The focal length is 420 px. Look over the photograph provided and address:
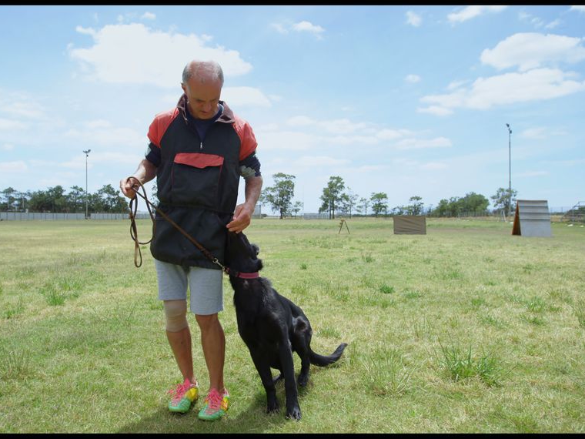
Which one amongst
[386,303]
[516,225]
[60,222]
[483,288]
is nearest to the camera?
[386,303]

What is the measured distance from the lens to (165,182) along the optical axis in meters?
2.55

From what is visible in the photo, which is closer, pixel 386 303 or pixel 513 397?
pixel 513 397

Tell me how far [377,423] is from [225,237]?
4.64ft

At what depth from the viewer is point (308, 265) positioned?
30.6 feet

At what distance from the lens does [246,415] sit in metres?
2.65

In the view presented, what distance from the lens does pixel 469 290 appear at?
6544mm

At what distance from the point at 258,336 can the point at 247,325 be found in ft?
0.34

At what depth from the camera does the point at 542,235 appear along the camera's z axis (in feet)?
70.0

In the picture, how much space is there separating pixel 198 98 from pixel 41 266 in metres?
8.80

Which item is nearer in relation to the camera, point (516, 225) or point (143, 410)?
point (143, 410)

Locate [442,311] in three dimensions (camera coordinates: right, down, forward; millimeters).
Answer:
(1810, 1120, 5319)

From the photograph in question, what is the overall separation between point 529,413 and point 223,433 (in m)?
1.82

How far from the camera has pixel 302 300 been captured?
19.2ft

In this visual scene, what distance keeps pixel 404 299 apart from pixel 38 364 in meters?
4.49

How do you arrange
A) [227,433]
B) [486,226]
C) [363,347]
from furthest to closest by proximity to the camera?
1. [486,226]
2. [363,347]
3. [227,433]

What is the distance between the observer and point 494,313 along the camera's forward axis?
5.19m

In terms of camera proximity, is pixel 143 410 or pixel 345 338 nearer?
pixel 143 410

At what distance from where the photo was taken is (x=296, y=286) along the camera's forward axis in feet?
21.9

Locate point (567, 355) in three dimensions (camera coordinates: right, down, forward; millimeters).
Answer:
(2258, 1125, 3721)

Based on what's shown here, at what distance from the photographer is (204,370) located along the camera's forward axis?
3.39 meters

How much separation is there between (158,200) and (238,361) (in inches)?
68.2

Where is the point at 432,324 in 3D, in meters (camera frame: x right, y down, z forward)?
(1.48, 1.12, 4.66)
